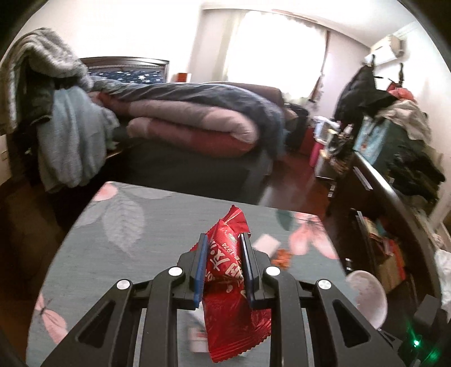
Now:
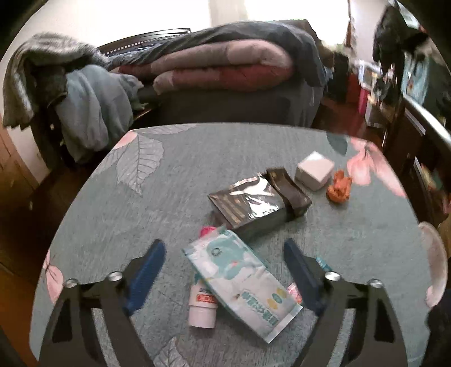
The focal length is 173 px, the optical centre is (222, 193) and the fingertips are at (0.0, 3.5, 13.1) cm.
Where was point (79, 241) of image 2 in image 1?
[79, 292]
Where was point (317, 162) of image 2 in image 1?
[266, 242]
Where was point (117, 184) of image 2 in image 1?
[107, 244]
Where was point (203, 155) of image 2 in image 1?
[180, 229]
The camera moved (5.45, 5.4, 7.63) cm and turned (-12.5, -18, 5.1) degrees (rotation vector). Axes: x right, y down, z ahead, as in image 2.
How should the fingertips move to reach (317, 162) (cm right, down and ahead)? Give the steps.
Same point in image 1: (266, 242)
Lens distortion: too large to triangulate
Depth ≈ 19.5 cm
Right of the camera ≈ 12.1 cm
Down from the camera ≈ -4.1 cm
Offset = (right, down, depth) - fingertips = (12.1, -4.1, 19.5) - (0.0, 3.5, 13.1) = (12.1, -7.6, 6.4) cm
Between the fingers? no
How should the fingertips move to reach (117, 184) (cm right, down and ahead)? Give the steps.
Same point in image 1: (107, 244)
Lens distortion: too large to triangulate
Depth ≈ 23.0 cm
Right of the camera ≈ -16.2 cm
Down from the camera ≈ -1.4 cm
Offset = (right, down, depth) - fingertips = (-16.2, -1.4, 23.0) - (0.0, 3.5, 13.1) = (-16.2, -4.9, 9.9) cm
Between the fingers? no
